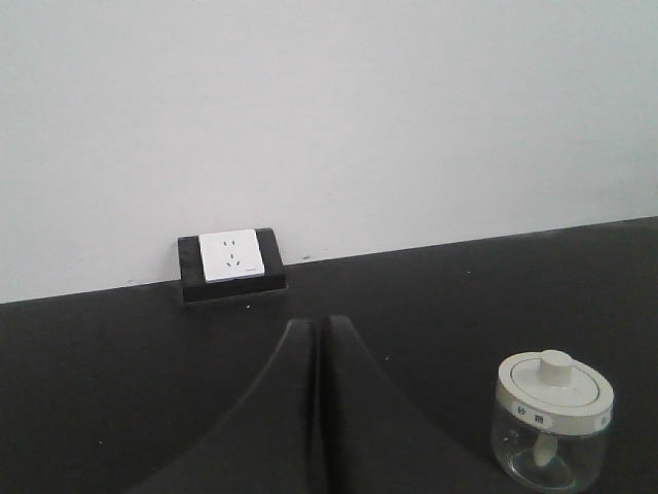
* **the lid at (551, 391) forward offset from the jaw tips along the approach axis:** 7.9 in.
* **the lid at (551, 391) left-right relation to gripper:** Right.
